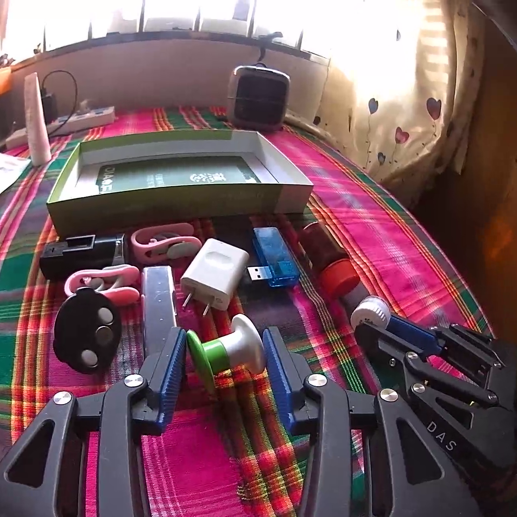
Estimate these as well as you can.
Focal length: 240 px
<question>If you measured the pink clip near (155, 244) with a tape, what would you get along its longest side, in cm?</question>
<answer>roughly 4.5 cm</answer>
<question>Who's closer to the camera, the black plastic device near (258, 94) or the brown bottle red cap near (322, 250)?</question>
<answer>the brown bottle red cap</answer>
